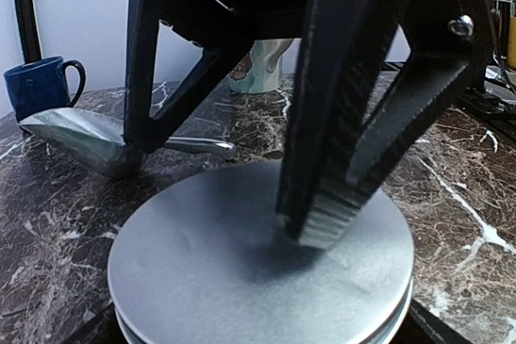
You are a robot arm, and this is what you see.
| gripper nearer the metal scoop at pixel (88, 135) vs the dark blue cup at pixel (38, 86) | the metal scoop |
